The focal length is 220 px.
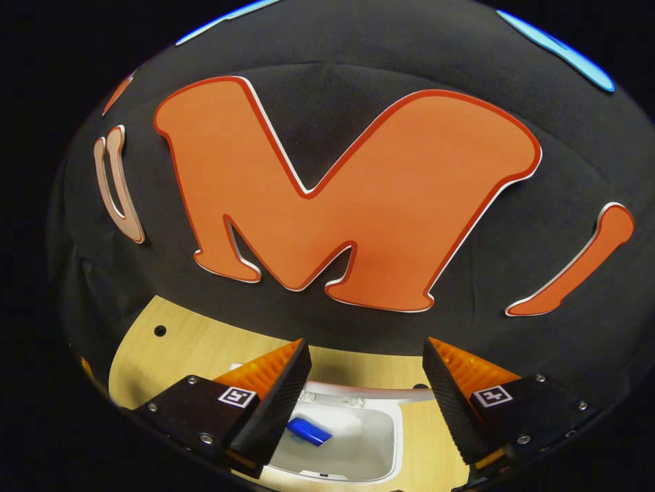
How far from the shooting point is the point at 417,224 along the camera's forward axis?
0.559 feet

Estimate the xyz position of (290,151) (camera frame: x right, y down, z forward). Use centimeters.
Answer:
(-3.0, -7.9, 14.8)

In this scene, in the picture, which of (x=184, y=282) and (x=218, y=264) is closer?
(x=218, y=264)

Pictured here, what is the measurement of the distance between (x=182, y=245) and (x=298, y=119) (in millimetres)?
269

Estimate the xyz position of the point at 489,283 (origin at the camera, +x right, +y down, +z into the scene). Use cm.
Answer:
(19.9, 5.4, 21.3)

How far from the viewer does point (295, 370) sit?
0.362 ft

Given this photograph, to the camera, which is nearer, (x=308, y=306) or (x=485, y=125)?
(x=485, y=125)

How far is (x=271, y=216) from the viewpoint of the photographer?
0.637 ft

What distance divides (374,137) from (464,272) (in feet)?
0.617

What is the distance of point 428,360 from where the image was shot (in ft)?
0.373

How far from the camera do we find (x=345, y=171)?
0.151m

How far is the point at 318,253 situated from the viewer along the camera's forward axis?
21.6cm

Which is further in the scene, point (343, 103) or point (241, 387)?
point (343, 103)

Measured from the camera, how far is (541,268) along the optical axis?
17.7 cm

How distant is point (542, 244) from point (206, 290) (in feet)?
1.773

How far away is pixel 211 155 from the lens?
0.159 meters

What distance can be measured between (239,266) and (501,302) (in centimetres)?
37.3
